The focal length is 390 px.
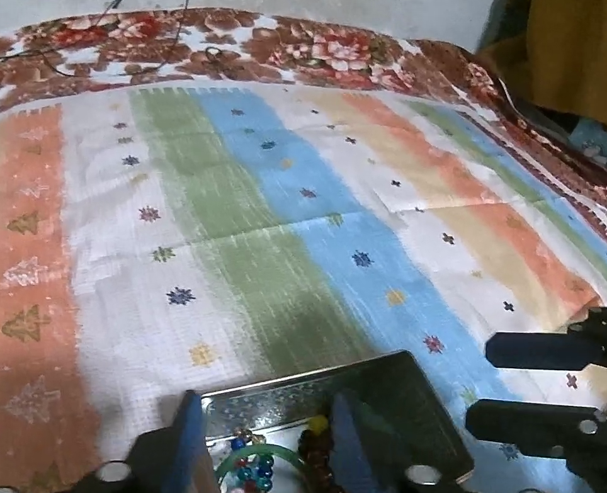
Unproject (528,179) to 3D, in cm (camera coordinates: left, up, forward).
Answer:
(-51.9, 17.3, 78.1)

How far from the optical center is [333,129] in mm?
639

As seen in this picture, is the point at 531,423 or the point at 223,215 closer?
the point at 531,423

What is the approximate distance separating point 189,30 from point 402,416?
979 millimetres

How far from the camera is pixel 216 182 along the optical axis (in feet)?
1.46

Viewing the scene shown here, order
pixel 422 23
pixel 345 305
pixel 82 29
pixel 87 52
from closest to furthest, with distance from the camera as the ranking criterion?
pixel 345 305, pixel 87 52, pixel 82 29, pixel 422 23

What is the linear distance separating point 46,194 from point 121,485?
40.6cm

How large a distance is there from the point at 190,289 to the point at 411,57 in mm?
1083

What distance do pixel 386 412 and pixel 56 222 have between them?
0.35 meters

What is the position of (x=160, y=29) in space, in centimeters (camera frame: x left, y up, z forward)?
(34.2, 56.8, 83.0)

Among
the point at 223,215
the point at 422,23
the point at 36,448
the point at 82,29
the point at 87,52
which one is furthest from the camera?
the point at 422,23

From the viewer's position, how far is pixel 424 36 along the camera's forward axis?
1.26 meters

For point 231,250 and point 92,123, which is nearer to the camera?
point 231,250

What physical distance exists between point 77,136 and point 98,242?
23.7cm

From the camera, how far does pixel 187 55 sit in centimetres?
78.7

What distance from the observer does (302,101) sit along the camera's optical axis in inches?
28.26

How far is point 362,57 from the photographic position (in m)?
1.00

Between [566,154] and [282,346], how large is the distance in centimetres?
114.8

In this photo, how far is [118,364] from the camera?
245 millimetres

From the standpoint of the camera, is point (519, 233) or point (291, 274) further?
point (519, 233)

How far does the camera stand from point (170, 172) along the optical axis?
1.446 ft

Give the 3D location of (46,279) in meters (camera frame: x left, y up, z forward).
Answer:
(0.222, -0.021, 0.284)

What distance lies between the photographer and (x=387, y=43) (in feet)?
3.42
